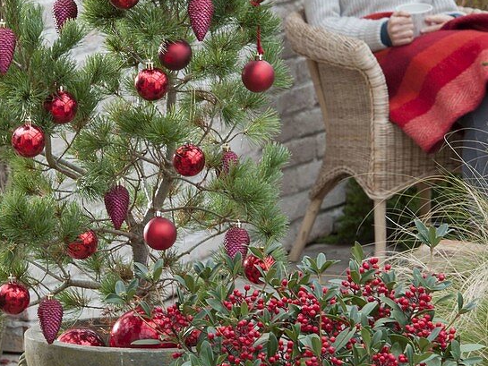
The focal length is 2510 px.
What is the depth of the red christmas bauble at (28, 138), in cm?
435.6
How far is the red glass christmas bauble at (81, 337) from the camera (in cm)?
458.0
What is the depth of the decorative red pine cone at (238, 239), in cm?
465.5
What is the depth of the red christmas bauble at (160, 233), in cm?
452.1
